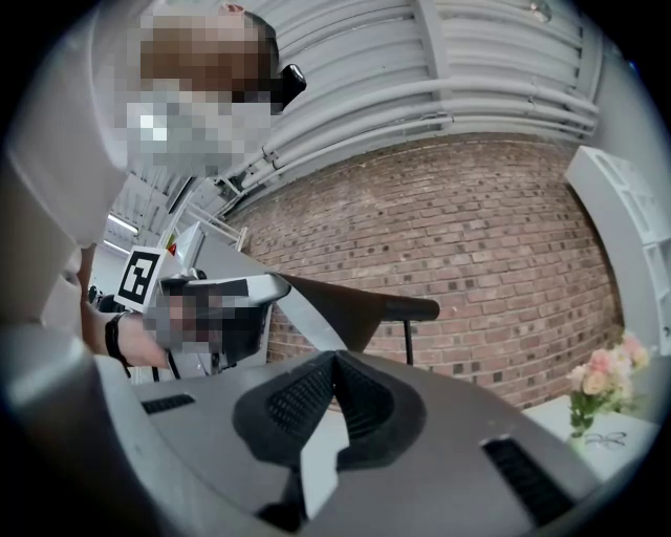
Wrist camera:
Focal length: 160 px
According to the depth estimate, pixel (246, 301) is 0.140m from the camera.
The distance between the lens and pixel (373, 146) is 1.188m.
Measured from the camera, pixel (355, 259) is 0.855m away.
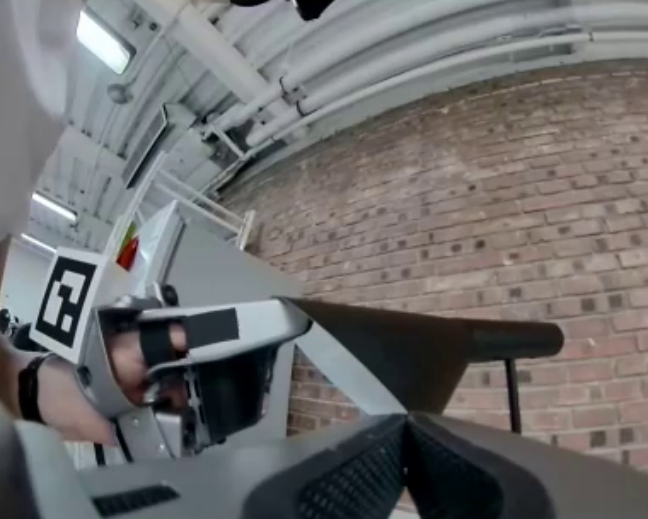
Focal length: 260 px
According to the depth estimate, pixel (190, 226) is 0.731m from the camera.
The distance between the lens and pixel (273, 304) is 0.165m.
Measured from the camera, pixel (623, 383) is 0.296m away.
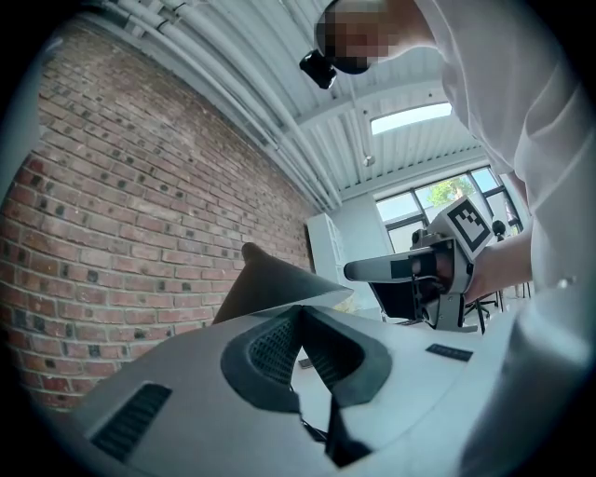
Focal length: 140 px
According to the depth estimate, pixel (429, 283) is 0.143m from the camera.
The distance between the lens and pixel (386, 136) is 1.690m.
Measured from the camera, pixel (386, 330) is 0.061m away.
